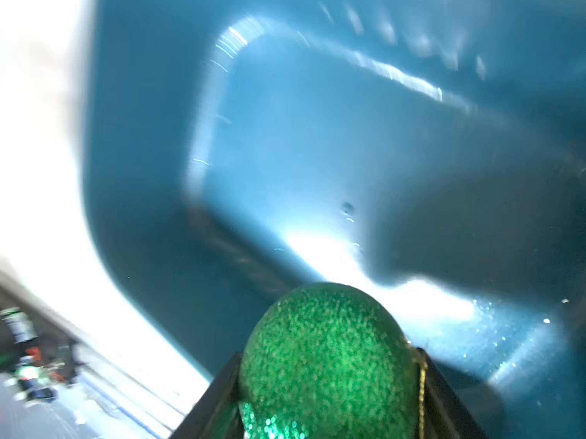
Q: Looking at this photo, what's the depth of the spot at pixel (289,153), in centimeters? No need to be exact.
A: Roughly 15 cm.
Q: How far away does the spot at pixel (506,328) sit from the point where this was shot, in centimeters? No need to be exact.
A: 12 cm from the camera.
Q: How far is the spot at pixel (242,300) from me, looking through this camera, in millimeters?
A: I'd say 172 mm.
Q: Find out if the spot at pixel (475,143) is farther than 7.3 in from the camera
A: no
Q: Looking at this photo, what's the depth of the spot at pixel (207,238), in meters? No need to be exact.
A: I'd say 0.19 m.
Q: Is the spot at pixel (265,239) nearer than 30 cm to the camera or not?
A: yes
